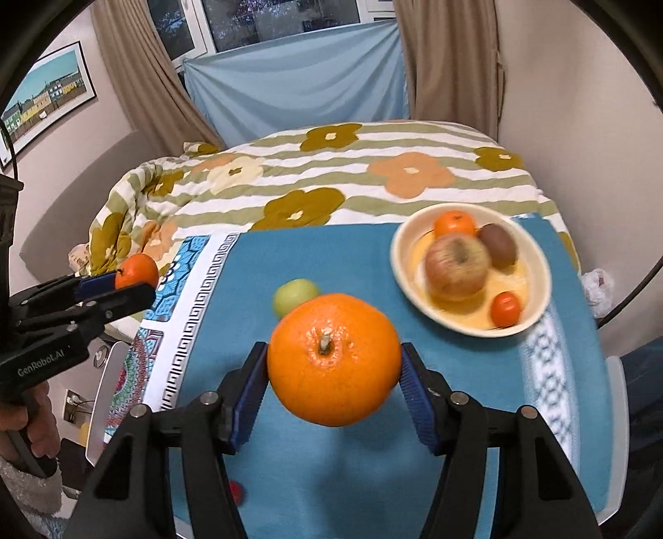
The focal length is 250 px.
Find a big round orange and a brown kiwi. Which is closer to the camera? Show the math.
Big round orange: at (333, 358), depth ≈ 8.9 cm
Brown kiwi: at (499, 245), depth ≈ 25.5 cm
Comparison: 8.9 < 25.5
Closer: big round orange
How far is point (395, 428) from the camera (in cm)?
19.9
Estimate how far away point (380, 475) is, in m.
0.175
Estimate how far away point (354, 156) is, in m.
0.863
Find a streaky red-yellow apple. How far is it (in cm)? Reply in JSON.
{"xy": [456, 265], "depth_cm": 21.7}
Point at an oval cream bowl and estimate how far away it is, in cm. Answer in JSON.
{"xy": [538, 265], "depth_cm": 23.6}
